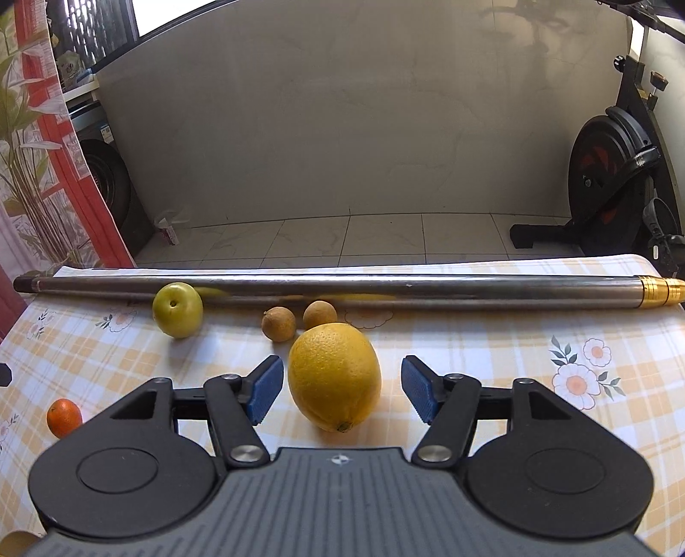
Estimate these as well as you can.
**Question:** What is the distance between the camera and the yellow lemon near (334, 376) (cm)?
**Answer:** 15.8cm.

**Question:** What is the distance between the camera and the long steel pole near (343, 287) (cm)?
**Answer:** 24.7cm.

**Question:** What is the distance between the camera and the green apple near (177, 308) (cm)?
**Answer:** 23.8cm.

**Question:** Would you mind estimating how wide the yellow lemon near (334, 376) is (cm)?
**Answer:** 5.2cm.

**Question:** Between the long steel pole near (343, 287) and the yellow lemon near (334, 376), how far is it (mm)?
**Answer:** 99mm.

